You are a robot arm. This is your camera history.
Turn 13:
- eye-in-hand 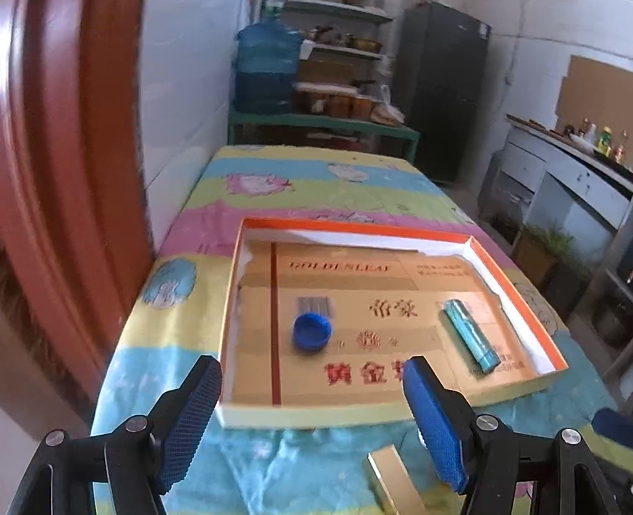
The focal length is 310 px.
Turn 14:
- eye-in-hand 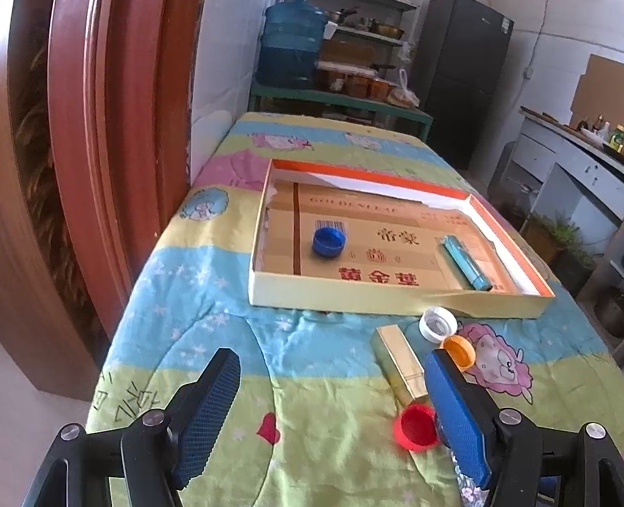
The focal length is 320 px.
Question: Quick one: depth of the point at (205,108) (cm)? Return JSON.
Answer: {"answer_cm": 40.8}

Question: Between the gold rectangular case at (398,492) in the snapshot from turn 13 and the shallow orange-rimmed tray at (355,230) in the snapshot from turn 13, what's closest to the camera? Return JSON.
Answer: {"answer": "gold rectangular case"}

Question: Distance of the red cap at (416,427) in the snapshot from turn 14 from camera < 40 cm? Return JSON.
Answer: {"answer": true}

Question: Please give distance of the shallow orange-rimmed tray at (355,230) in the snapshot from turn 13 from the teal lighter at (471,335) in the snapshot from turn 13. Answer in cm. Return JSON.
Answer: {"answer_cm": 17.9}

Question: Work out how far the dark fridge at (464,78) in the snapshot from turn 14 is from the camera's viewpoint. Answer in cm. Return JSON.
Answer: {"answer_cm": 191.9}

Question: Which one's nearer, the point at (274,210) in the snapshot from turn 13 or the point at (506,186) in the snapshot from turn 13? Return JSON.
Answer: {"answer": "point at (274,210) in the snapshot from turn 13"}

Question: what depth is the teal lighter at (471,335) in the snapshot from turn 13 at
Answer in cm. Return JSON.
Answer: {"answer_cm": 25.8}

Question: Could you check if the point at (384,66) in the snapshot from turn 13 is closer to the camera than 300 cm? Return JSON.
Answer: {"answer": true}

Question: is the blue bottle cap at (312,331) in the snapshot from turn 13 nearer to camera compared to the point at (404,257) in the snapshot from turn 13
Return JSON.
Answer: {"answer": true}

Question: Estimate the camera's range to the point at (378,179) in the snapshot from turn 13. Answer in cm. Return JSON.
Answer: {"answer_cm": 62.6}

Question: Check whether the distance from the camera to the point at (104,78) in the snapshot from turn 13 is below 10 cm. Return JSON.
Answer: {"answer": false}

